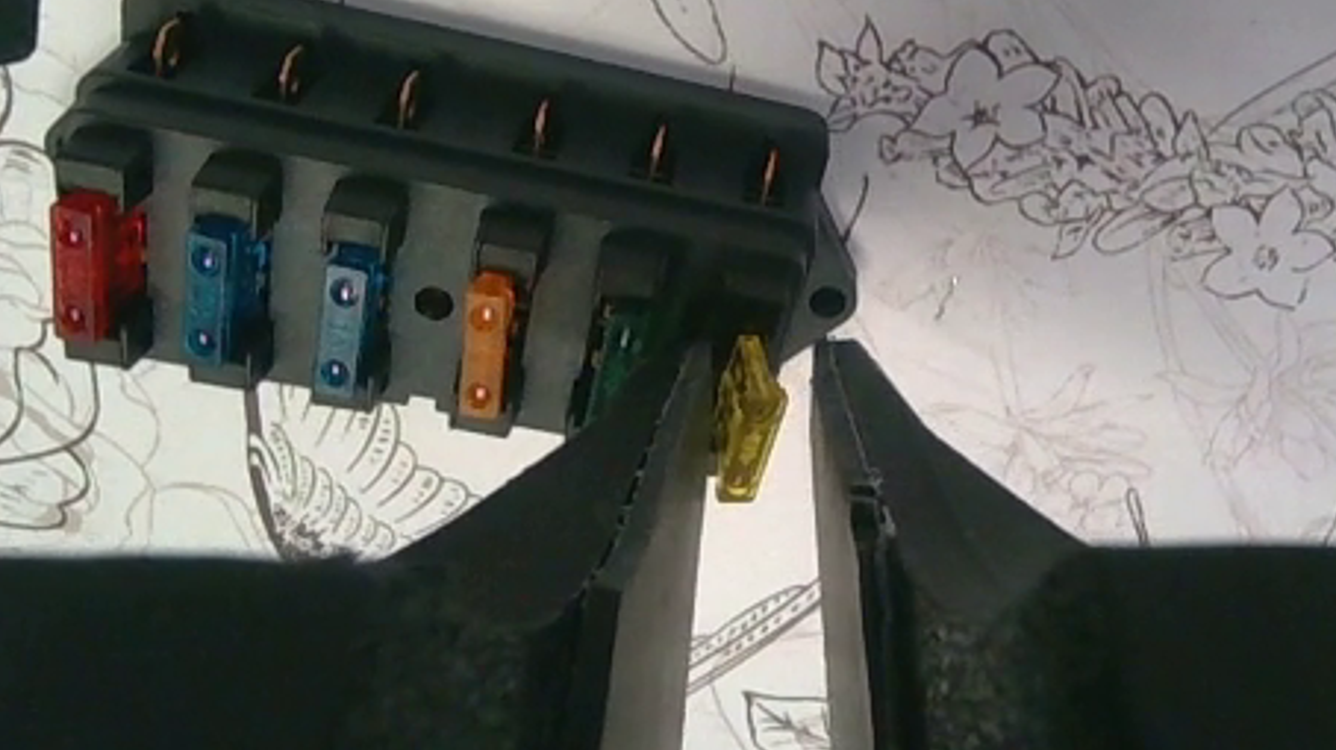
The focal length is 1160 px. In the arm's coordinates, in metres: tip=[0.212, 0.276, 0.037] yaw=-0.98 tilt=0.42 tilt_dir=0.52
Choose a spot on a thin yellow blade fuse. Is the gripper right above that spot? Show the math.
Thin yellow blade fuse: at (751, 401)
Spot straight below the gripper: (733, 364)
Error right in the image ≈ 0.002 m
Error up in the image ≈ -0.002 m
Image right, in the arm's axes = (cos(yaw), sin(yaw)) = (cos(-0.98), sin(-0.98)) = (0.557, -0.830)
Image up, in the arm's axes = (-sin(yaw), cos(yaw)) = (0.830, 0.557)
Move = error right * image right + error up * image up = 0.002 * (0.557, -0.830) + (-0.002) * (0.830, 0.557) = (-0.001, -0.003) m
Target = tip + move = (0.212, 0.276) + (-0.001, -0.003) = (0.211, 0.273) m
Length of the move = sqrt((-0.001)^2 + (-0.003)^2) = 0.003 m
Lined up (within 0.02 m)? 0.003 < 0.02, so yes
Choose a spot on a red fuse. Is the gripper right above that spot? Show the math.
Red fuse: at (98, 245)
Spot straight below the gripper: (733, 364)
Error right in the image ≈ -0.078 m
Error up in the image ≈ 0.017 m
Image right, in the arm's axes = (cos(yaw), sin(yaw)) = (cos(-0.98), sin(-0.98)) = (0.557, -0.830)
Image up, in the arm's axes = (-sin(yaw), cos(yaw)) = (0.830, 0.557)
Move = error right * image right + error up * image up = -0.078 * (0.557, -0.830) + 0.017 * (0.830, 0.557) = (-0.029, 0.074) m
Target = tip + move = (0.212, 0.276) + (-0.029, 0.074) = (0.183, 0.350) m
Length of the move = sqrt((-0.029)^2 + 0.074^2) = 0.079 m
Lined up (within 0.02 m)? 0.079 >= 0.02, so no
